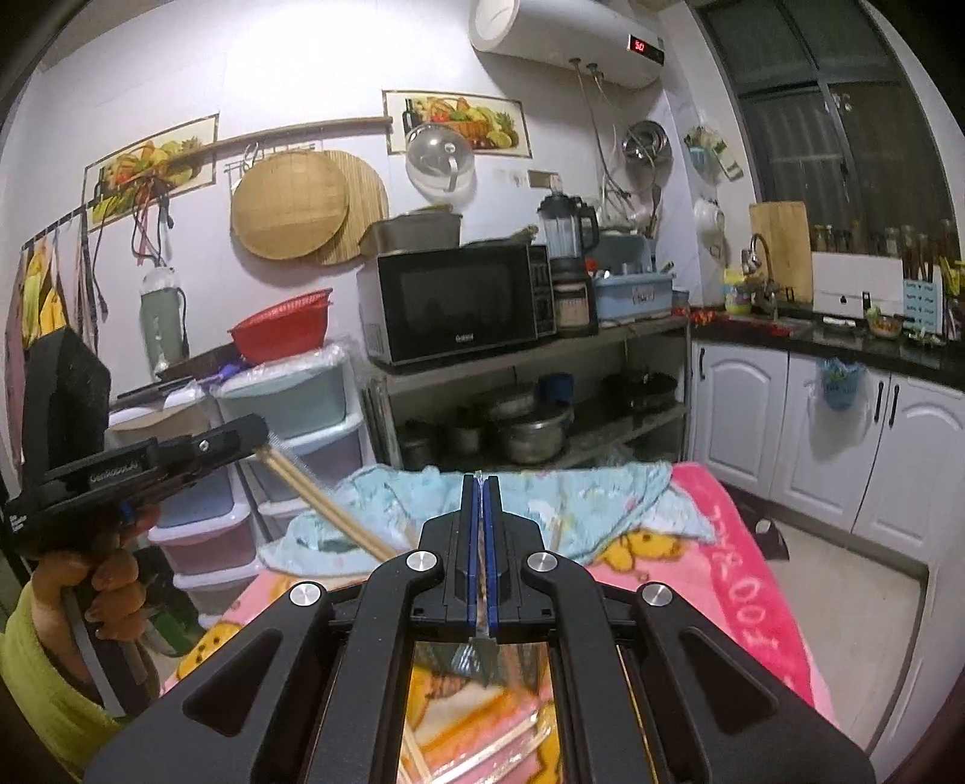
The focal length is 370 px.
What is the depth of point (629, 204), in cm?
148.7
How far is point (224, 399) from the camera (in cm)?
71.0
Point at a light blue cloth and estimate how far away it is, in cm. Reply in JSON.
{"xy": [581, 510], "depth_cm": 57.0}
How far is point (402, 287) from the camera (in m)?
0.81
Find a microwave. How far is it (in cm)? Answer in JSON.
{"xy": [487, 295], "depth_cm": 89.0}
